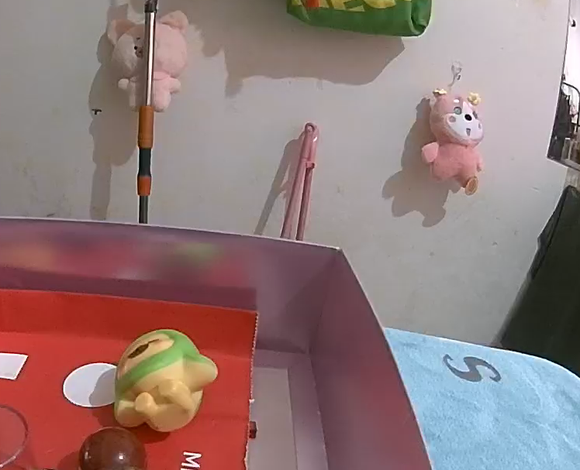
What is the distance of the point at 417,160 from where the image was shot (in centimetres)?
121.1

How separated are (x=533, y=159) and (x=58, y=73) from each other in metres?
1.27

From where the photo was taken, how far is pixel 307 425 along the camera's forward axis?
213 mm

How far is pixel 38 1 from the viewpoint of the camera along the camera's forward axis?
99.2 centimetres

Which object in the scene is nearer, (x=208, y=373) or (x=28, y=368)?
(x=208, y=373)

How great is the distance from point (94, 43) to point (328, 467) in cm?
114.9

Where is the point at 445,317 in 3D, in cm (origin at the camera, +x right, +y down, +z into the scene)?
(47.9, 22.4, 138.1)

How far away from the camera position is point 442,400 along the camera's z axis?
10.00 inches

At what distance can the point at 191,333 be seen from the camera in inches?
9.34

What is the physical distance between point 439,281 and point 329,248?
1.18m

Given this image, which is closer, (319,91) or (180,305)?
(180,305)

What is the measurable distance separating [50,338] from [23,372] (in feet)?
0.09

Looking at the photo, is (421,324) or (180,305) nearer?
(180,305)

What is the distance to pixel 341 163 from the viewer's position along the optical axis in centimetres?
120.3

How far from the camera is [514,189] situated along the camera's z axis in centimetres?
124.8

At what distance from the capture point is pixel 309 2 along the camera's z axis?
36.29 inches

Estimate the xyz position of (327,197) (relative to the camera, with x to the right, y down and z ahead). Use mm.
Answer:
(99, -98, 1234)

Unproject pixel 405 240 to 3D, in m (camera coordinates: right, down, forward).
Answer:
(0.320, 0.004, 1.288)

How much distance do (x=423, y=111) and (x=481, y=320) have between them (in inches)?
25.66

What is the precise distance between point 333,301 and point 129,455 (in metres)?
0.13

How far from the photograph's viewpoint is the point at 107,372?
21.4cm

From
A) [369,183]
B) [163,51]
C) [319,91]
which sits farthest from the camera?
[369,183]

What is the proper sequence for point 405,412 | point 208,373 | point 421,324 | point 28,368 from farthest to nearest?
1. point 421,324
2. point 28,368
3. point 208,373
4. point 405,412
